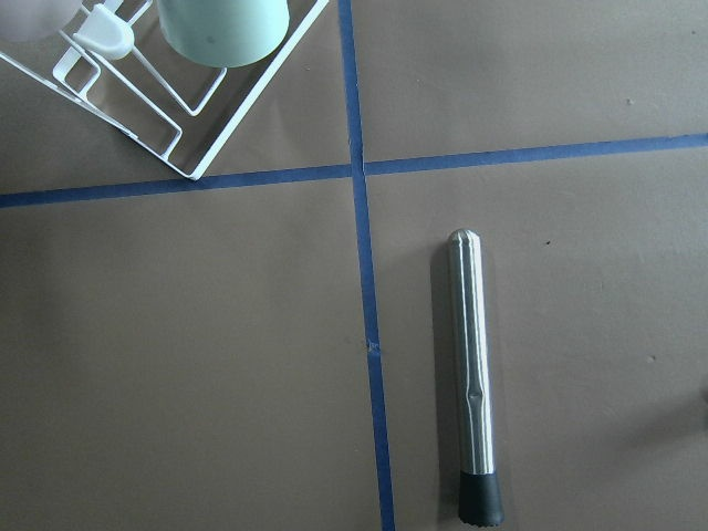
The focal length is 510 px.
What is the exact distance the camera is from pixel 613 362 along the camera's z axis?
0.380 meters

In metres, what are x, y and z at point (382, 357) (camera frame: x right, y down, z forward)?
(0.021, 0.067, 0.383)

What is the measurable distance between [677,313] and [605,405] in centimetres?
8.6

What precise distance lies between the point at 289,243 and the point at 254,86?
11.9 centimetres

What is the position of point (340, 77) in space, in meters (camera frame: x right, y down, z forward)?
(-0.011, -0.143, 0.385)

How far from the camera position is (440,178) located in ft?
1.259

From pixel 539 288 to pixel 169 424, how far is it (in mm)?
293

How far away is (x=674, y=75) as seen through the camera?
0.382 meters

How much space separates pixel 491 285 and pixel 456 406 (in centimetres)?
9.3

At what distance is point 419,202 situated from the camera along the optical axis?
384 mm

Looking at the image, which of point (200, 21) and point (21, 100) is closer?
point (200, 21)

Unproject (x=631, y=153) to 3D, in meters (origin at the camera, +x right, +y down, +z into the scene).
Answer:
(0.205, -0.086, 0.382)

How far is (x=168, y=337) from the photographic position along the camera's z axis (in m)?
0.385

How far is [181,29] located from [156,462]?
29.9 cm

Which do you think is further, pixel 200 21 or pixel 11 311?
pixel 11 311

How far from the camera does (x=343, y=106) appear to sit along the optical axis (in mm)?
385

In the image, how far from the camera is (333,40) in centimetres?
38.6

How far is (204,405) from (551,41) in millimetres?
375

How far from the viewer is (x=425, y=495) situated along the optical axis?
38.1cm

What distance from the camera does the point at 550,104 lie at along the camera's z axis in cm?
38.3
